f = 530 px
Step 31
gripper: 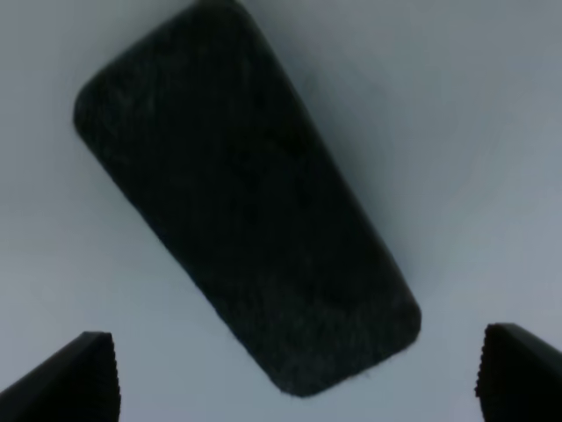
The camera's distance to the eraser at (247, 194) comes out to 13.8 centimetres.
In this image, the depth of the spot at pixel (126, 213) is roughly 16.0 centimetres.
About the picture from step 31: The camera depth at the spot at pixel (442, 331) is 18.7 centimetres.
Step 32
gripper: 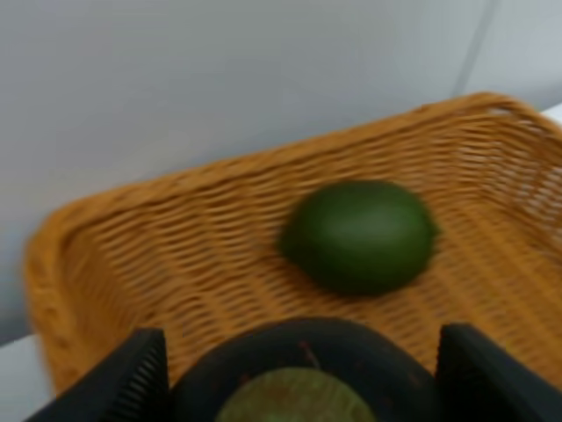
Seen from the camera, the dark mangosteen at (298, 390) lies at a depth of 8.9 centimetres.
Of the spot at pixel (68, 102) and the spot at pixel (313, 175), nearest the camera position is the spot at pixel (68, 102).
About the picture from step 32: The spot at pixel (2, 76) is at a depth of 21.3 centimetres.
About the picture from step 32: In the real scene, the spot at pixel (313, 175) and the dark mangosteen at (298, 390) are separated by 21.4 centimetres, point to point.
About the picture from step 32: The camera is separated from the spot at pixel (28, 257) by 22.9 centimetres.
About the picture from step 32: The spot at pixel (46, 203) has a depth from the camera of 25.8 centimetres.
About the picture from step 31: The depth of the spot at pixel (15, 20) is 13.7 centimetres.
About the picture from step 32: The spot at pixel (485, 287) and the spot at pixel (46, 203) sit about 24.4 centimetres from each other.
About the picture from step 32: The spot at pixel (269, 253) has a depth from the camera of 30.7 centimetres.
